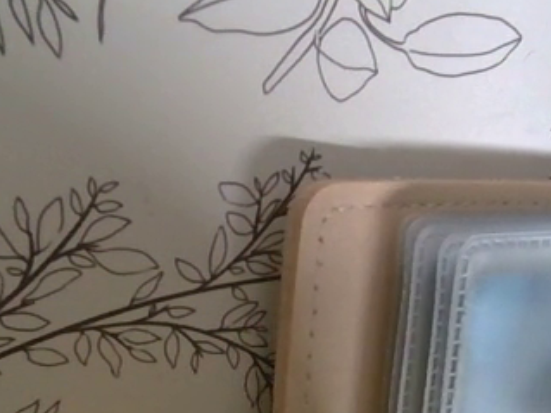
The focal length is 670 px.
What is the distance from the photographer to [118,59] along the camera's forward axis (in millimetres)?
74

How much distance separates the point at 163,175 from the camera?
3.07 inches

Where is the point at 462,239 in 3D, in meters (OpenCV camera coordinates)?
(0.023, 0.004, 0.085)

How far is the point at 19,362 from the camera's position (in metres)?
0.073

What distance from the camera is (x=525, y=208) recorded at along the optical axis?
98mm

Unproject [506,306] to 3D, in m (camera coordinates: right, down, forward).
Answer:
(0.031, 0.013, 0.088)

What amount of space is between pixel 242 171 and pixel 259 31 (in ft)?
0.054

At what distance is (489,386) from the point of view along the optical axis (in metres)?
0.089

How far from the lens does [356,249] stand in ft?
0.279

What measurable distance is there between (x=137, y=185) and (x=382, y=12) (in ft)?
0.126

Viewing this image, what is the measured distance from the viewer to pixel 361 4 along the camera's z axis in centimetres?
8.7

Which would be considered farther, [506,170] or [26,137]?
[506,170]

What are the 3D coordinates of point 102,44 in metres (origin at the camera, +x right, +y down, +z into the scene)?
(-0.018, -0.017, 0.074)

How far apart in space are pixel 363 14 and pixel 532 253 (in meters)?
0.038

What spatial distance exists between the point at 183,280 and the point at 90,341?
0.013m

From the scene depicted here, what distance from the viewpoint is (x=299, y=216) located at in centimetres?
8.4

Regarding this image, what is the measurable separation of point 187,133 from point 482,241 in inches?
1.54

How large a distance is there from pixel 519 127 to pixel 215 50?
49mm

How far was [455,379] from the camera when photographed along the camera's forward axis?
8.6cm
